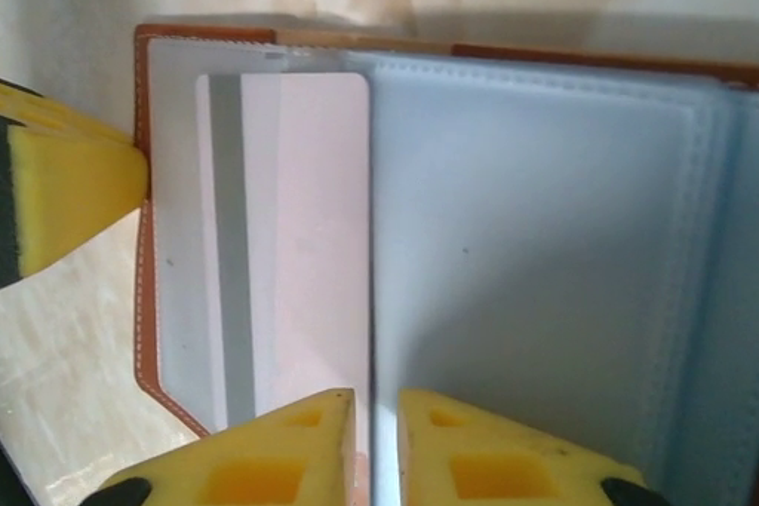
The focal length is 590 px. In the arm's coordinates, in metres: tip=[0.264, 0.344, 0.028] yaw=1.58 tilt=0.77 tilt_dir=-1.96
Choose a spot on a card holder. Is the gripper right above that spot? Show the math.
Card holder: pixel (552, 278)
Where the gripper would land: (410, 396)
Error right in the picture: about 0.023 m
Error up in the picture: about 0.026 m
Picture right, in the arm's axes = (cos(yaw), sin(yaw)) = (cos(1.58), sin(1.58)) = (-0.009, 1.000)
Picture up, in the arm's axes = (-sin(yaw), cos(yaw)) = (-1.000, -0.009)
Move = error right * picture right + error up * picture up = 0.023 * (-0.009, 1.000) + 0.026 * (-1.000, -0.009) = (-0.026, 0.023) m
Target = tip + move = (0.264, 0.344) + (-0.026, 0.023) = (0.238, 0.367) m
Distance to move = sqrt((-0.026)^2 + 0.023^2) = 0.035 m
Lined up (within 0.02 m)? 0.035 >= 0.02, so no
